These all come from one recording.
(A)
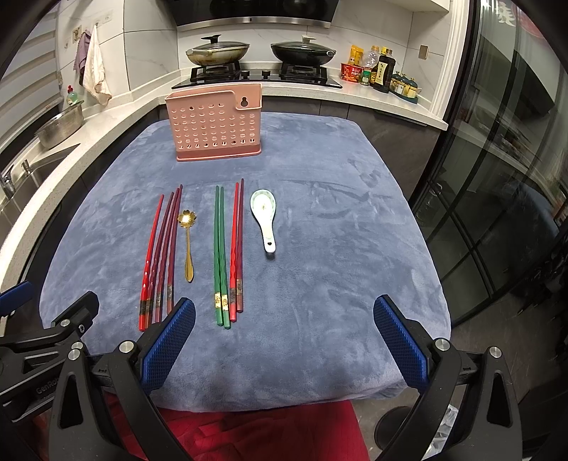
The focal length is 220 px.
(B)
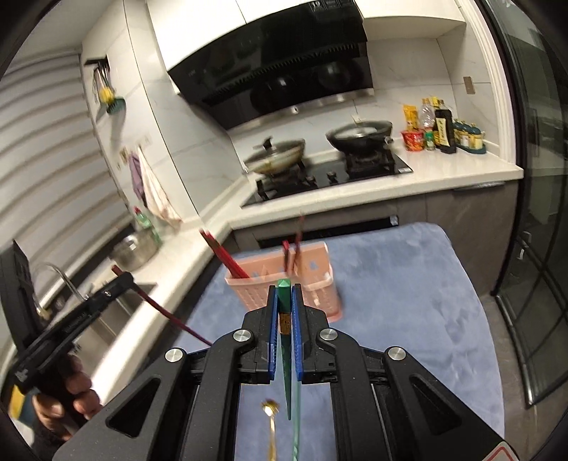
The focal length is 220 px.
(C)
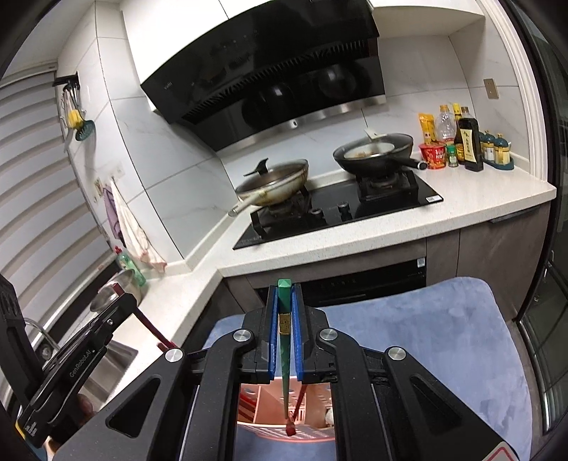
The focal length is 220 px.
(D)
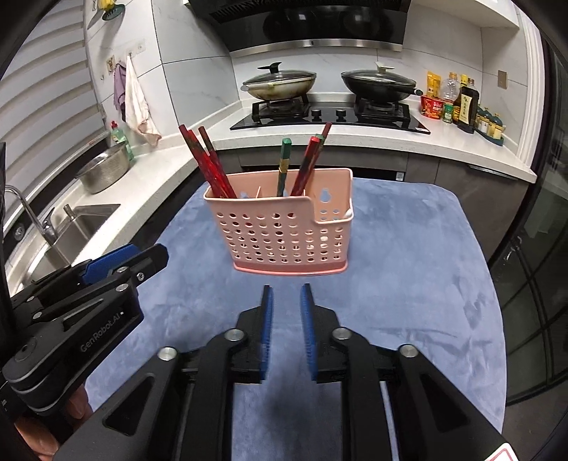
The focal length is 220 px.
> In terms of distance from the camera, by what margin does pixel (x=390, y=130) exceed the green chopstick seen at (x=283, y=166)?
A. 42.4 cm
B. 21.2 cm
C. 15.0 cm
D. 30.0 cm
A
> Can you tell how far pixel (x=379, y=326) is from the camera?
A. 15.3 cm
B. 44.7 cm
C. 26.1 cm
C
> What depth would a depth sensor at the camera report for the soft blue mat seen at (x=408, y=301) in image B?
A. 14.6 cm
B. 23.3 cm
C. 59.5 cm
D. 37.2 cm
D
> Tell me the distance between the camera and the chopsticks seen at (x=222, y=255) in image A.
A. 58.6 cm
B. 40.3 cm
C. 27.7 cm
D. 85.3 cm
C
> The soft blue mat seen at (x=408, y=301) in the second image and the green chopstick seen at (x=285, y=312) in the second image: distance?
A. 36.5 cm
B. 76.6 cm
A
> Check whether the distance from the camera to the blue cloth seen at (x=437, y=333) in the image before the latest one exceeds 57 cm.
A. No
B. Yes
A
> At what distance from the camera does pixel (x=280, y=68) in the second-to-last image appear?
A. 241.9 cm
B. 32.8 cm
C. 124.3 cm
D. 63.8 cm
D
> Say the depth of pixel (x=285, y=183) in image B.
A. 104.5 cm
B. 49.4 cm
A
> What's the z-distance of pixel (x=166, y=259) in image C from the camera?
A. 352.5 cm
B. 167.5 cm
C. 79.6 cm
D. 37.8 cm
C
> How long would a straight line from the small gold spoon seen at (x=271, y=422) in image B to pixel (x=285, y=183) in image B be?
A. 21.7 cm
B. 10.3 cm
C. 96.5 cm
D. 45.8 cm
C
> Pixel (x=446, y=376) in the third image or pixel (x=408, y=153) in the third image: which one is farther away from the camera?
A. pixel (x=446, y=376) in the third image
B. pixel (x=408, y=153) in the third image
B
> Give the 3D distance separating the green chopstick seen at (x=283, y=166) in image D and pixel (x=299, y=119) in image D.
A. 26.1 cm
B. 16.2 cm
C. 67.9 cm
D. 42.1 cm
C
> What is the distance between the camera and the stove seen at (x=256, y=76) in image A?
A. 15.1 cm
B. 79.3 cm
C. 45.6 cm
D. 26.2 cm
B
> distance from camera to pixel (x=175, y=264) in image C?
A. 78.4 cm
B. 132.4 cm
A
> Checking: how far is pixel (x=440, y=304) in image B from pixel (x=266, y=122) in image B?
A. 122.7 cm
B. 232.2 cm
A
